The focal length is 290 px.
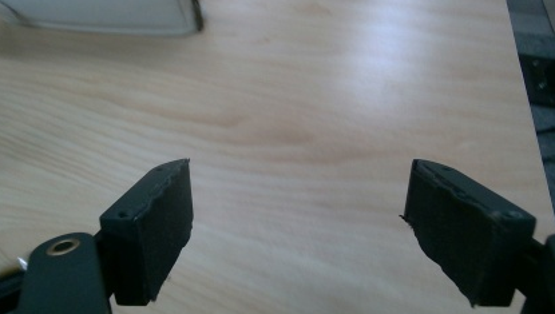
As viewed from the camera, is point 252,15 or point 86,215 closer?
point 86,215

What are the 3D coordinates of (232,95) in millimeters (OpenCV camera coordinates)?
(-37, -50, 238)

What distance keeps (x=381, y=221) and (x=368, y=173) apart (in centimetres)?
3.4

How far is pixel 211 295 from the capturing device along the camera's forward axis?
15.3 centimetres

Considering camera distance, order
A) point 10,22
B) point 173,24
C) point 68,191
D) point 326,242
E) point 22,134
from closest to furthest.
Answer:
1. point 326,242
2. point 68,191
3. point 22,134
4. point 173,24
5. point 10,22

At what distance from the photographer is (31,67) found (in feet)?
0.864

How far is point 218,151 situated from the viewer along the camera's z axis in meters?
0.206

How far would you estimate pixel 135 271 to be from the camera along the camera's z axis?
66 mm

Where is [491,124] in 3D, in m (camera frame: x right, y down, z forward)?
(0.159, -0.024, 0.216)

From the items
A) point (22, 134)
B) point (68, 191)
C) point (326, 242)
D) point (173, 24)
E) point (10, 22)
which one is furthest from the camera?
point (10, 22)

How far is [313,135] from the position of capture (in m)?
0.213

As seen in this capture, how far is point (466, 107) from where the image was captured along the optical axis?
8.89 inches

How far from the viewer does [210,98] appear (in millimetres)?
237

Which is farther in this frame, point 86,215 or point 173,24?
point 173,24

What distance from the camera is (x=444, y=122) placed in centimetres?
21.8

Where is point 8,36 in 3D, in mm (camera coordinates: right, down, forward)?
(-274, -123, 292)

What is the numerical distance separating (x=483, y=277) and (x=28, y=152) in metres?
0.271

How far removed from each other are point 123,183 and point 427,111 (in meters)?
0.227

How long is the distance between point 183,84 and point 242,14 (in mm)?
119

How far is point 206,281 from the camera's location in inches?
6.17

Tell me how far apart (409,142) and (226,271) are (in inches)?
5.95

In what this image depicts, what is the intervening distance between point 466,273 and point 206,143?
17.4 centimetres

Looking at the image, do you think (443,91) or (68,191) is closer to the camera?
(68,191)
